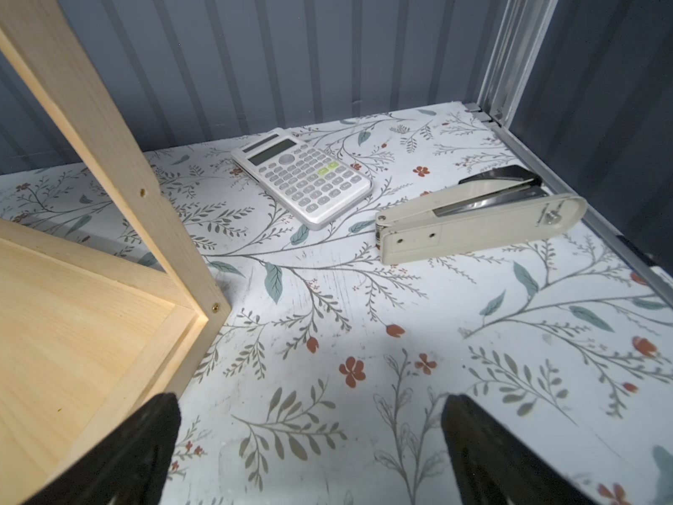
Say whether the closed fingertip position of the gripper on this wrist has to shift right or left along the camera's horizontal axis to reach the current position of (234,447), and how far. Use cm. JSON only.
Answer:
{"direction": "left", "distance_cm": 5.2}

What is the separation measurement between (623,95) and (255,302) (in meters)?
0.370

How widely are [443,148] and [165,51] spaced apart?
367 mm

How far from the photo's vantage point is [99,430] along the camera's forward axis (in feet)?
0.471

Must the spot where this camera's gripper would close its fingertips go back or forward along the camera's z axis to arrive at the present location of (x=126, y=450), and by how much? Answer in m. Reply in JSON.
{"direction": "back", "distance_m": 0.033}

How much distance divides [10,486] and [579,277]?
1.199 ft

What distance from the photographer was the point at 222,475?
15.2 cm

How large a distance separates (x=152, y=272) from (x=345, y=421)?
0.177 metres

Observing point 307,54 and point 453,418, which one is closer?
point 453,418

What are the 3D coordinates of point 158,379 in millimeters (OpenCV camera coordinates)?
(-110, 73, 167)

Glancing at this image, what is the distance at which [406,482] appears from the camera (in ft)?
0.494

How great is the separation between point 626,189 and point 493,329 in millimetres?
203

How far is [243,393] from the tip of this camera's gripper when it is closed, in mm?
105

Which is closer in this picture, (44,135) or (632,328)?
(632,328)

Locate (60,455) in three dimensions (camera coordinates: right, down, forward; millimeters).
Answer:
(-142, 97, 135)

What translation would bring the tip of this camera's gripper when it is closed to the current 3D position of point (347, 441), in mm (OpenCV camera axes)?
(13, 50, 66)

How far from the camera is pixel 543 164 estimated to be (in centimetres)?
36.3

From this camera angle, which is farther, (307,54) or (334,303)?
(307,54)

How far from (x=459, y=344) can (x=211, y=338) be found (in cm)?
17.2

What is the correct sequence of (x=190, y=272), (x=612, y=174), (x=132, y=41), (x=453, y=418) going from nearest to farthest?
(x=453, y=418), (x=190, y=272), (x=612, y=174), (x=132, y=41)

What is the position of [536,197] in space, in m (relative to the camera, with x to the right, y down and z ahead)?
(0.162, -0.042, 0.244)

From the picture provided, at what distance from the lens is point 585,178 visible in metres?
0.318

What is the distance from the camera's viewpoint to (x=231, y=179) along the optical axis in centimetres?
33.4

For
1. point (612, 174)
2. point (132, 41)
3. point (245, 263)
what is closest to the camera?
point (245, 263)

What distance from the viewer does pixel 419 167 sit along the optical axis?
326 millimetres

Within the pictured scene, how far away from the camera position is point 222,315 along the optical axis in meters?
0.205

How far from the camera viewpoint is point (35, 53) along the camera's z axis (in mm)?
80
